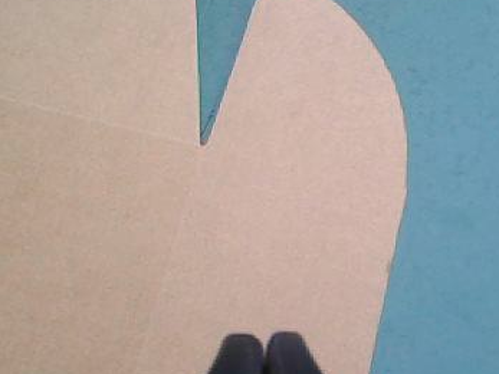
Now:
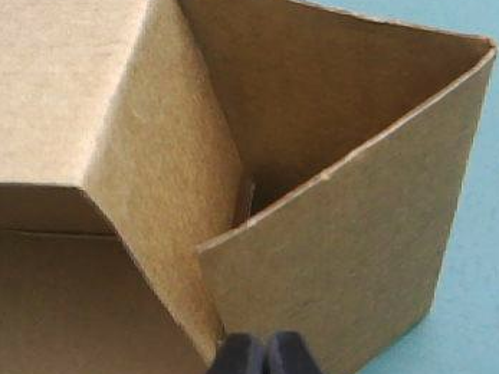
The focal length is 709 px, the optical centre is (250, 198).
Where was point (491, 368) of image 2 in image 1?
[446, 211]
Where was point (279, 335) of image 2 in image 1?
on the gripper
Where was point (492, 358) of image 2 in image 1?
[448, 202]
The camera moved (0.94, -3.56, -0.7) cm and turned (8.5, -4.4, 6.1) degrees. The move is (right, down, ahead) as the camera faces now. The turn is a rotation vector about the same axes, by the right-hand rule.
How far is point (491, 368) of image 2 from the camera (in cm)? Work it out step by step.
In image 1: (446, 211)
Lens distortion: small
Without the rotation = (446, 211) rotated by (-8.5, 4.4, -6.1) degrees = (515, 294)
Disparity in y = 294 - 368 = -74 px
Pixels from centre = 294 - 198 = 96 px
Depth = (focal length * move down - pixels from centre * move ahead) / disparity = (709 * (-3.56) - 96 * (-0.7)) / (-74) = (-2524.04 - (-67.2)) / (-74) = -2456.84 / (-74) = 33.2 cm
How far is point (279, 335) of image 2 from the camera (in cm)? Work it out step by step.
In image 1: it moves with the camera, so can't triangulate
Estimated depth ~ 11.8 cm
